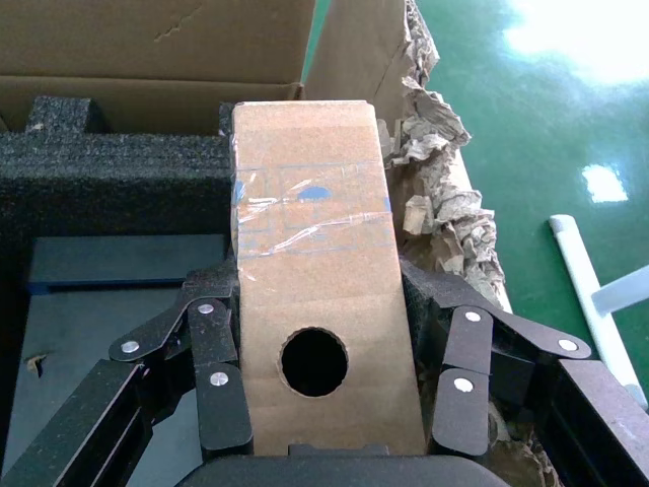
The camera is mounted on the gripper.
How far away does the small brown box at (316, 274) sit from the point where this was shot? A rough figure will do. 0.13 m.
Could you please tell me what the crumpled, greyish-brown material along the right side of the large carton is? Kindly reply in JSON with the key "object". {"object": "crumpled packing paper"}
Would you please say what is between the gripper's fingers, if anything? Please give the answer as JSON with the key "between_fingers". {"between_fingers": "brown cardboard box"}
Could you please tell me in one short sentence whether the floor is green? Yes, the floor is green.
